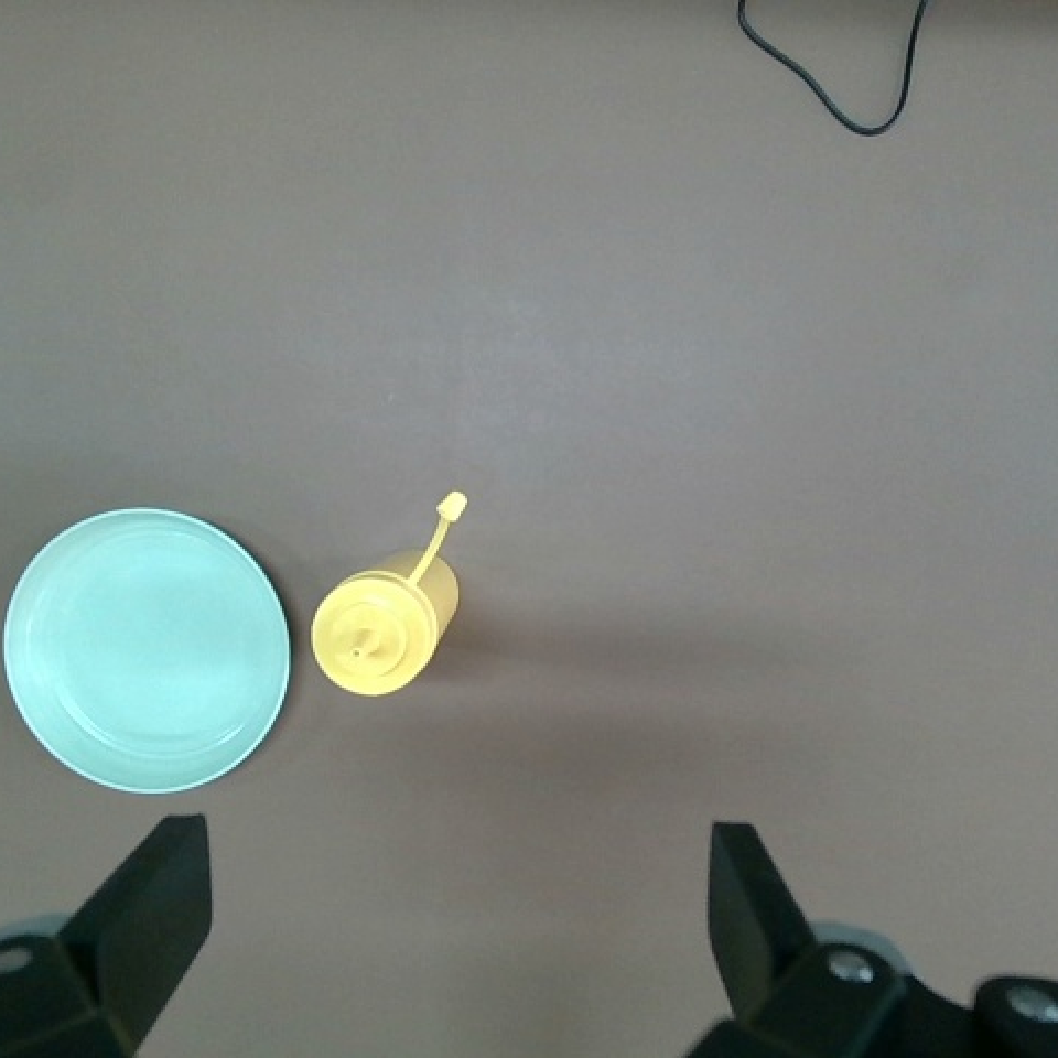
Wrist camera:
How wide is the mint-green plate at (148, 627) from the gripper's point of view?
Probably around 19.4 cm.
